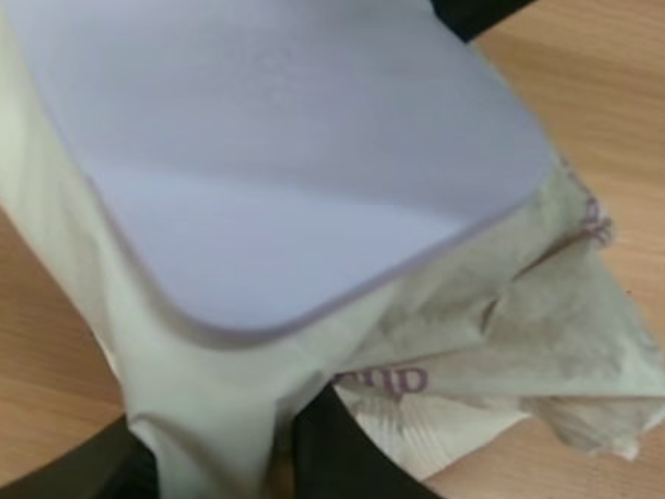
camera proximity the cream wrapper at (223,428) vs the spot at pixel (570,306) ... the cream wrapper at (223,428)
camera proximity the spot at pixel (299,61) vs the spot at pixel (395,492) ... the spot at pixel (395,492)
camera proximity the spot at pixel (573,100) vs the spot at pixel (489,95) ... the spot at pixel (489,95)
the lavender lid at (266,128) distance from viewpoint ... 9.8 centimetres
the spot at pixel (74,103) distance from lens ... 9.9 centimetres
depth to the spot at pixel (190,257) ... 8.8 centimetres
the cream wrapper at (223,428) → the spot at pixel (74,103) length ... 6.1 centimetres
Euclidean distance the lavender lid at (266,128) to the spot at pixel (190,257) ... 2.6 centimetres
